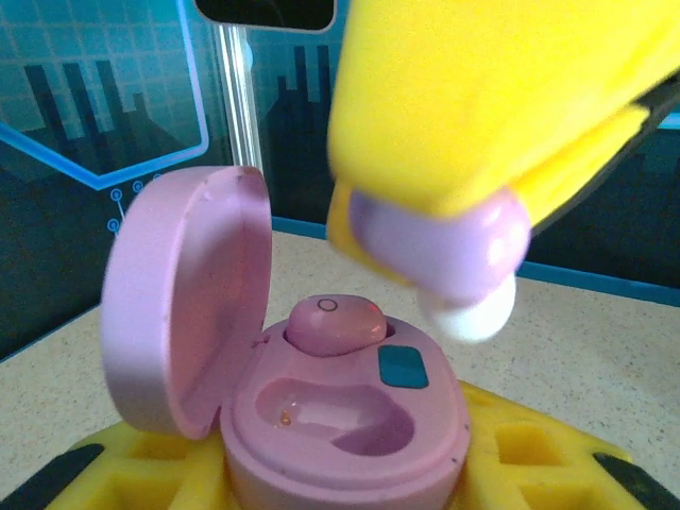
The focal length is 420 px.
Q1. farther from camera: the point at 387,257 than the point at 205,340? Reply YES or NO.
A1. NO

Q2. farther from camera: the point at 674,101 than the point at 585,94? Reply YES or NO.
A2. YES

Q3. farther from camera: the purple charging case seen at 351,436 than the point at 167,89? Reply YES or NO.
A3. NO

